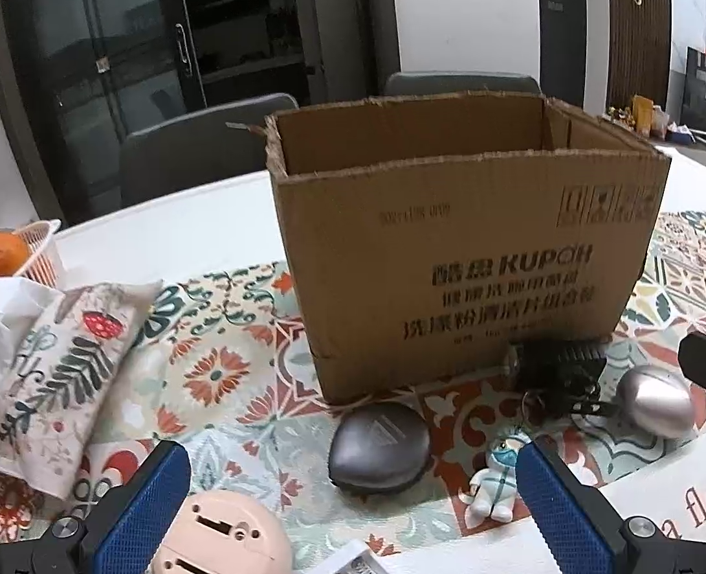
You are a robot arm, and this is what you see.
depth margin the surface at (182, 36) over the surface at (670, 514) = 1.004m.
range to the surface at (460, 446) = 0.212m.
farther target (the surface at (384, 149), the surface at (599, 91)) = The surface at (599, 91).
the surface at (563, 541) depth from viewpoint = 0.067m.
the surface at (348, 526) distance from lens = 0.181m.
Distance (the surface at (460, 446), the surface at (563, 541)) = 0.149m.
